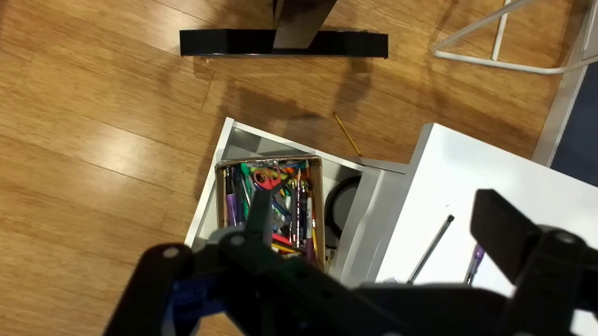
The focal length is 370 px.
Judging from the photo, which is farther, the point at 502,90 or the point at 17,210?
the point at 502,90

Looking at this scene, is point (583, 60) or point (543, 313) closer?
point (543, 313)

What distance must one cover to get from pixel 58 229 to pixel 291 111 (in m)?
0.837

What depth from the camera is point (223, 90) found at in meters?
1.217

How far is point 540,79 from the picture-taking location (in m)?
1.358

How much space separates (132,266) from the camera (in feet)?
4.035

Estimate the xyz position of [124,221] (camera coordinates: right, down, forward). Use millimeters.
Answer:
(-568, 173, 1215)

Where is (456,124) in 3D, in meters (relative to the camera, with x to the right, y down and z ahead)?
(0.561, -0.155, 1.317)

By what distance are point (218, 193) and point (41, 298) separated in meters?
0.916

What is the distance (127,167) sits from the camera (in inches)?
47.36

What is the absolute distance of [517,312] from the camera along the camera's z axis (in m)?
0.077

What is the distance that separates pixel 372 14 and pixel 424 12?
0.615 feet

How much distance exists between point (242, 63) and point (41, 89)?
621mm

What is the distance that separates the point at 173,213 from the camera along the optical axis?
123.1 centimetres

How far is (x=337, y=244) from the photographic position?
0.836 m

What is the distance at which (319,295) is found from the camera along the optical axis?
0.282 ft

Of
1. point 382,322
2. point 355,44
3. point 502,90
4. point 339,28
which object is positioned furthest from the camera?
point 502,90

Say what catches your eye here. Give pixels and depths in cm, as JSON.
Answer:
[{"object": "box", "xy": [317, 184], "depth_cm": 72.8}]
